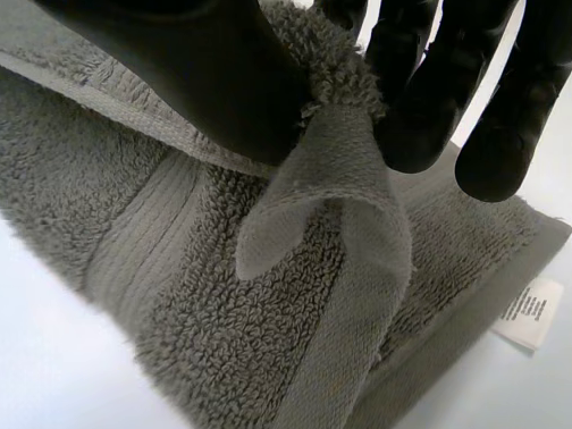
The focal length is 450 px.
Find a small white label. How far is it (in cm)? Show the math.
Pixel: (529, 314)
Opposite edges: (514, 300), (551, 322)
Span in pixels = √((551 − 514)² + (322 − 300)²) = 43 px
Actual span ≈ 2.2 cm
Distance from the camera = focal length × actual span / span in pixels = 450 × 2.2 / 43 = 23.0 cm
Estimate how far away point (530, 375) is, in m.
0.205
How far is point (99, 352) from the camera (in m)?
0.170
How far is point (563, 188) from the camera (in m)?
0.304
